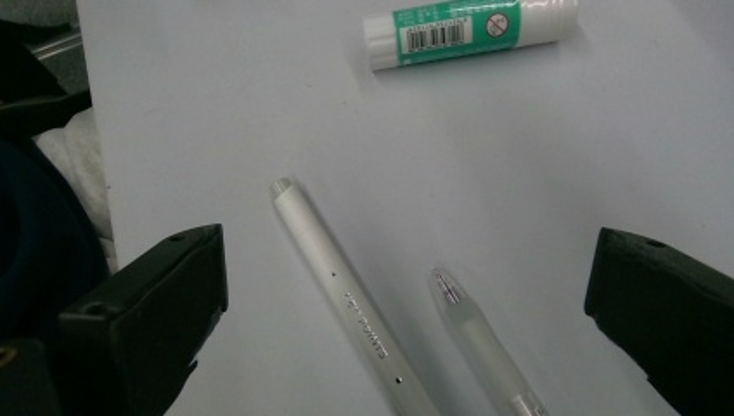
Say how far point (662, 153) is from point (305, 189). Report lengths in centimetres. distance from point (662, 153) to point (305, 189) is roughly 16 cm
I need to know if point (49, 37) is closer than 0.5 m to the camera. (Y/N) N
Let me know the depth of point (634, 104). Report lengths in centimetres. From the lens, point (634, 104) is about 17 cm away.
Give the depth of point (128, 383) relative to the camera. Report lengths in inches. Point (128, 383) has a depth from the camera of 2 in.
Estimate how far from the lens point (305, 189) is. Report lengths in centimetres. Point (305, 189) is at a depth of 18 cm.
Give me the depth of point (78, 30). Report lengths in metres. Point (78, 30) has a depth from the camera of 1.19 m.
